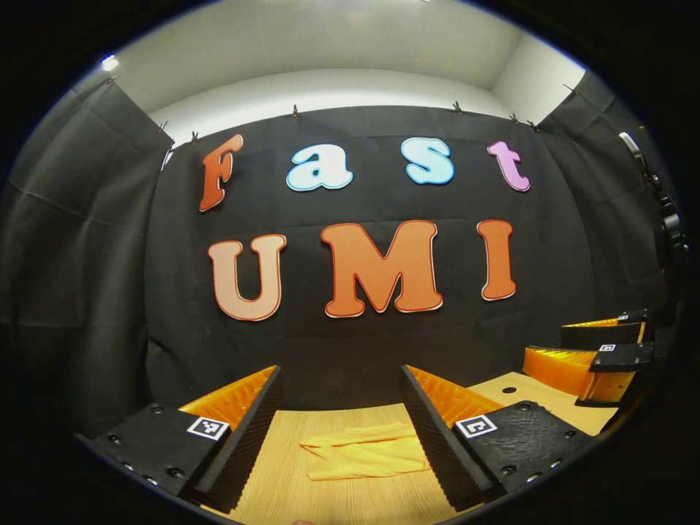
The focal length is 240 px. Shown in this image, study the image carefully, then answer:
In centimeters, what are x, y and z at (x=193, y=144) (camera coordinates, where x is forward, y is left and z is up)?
(82.8, 76.9, 68.6)

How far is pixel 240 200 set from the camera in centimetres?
79.8

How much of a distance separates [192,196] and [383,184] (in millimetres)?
792

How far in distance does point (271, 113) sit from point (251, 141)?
0.842 ft

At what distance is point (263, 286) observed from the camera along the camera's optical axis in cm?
73.5

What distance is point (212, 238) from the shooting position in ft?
2.529

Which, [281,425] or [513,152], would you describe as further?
[513,152]

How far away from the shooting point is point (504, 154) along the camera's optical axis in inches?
31.00

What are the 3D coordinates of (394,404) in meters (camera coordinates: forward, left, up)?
(0.694, -0.168, -0.584)

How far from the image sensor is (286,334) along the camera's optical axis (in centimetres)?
71.2

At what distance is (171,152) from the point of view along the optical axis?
798mm

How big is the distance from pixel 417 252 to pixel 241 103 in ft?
4.264

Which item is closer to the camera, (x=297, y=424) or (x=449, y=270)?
(x=297, y=424)

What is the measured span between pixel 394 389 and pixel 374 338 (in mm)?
240

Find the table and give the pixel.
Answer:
(281,480)

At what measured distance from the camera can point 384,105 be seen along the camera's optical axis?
2.931ft

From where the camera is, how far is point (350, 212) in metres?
0.774
